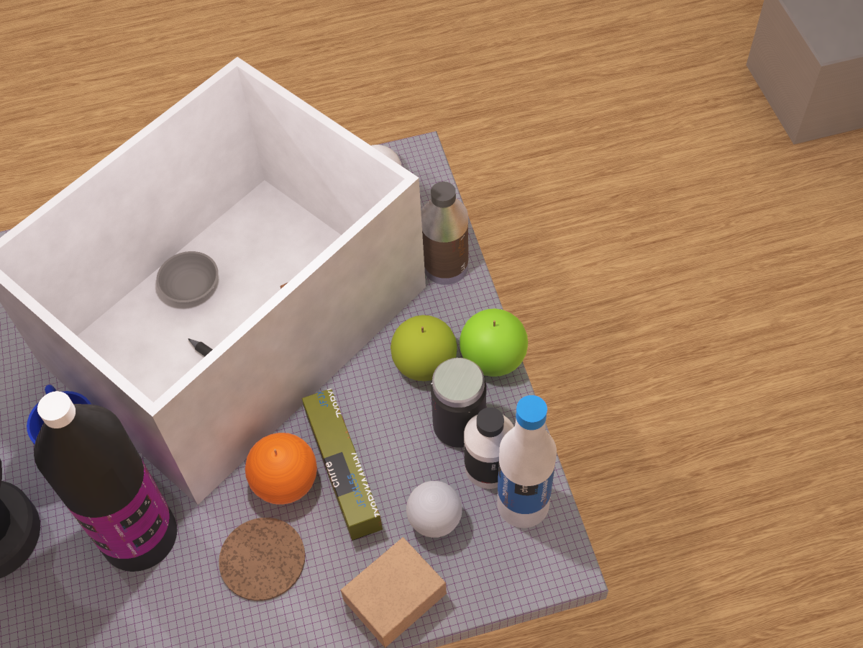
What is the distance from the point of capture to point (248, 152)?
1505 mm

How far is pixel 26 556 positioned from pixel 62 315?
297mm

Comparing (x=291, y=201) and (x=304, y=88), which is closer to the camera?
(x=291, y=201)

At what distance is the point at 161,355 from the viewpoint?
56.02 inches

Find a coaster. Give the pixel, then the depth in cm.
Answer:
(262, 559), 127.3 cm

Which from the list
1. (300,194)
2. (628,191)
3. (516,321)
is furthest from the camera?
(628,191)

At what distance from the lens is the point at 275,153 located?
58.43 inches

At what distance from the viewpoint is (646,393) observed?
212.5 cm

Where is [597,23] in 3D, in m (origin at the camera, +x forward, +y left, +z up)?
(2.655, -0.391, 0.704)

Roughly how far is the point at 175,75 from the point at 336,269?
152.7 cm

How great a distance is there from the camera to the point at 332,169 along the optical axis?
55.03 inches

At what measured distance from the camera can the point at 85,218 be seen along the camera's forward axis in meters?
1.331

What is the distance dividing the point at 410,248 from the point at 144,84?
1.453 meters

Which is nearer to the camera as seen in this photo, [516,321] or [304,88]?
[516,321]

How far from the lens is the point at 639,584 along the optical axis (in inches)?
75.92

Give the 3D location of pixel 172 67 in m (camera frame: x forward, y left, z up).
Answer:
(2.622, 0.599, 0.594)

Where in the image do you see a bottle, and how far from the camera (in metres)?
(445, 235), 1.381 metres

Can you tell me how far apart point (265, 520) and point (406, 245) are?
0.362 meters

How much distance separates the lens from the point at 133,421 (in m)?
1.231
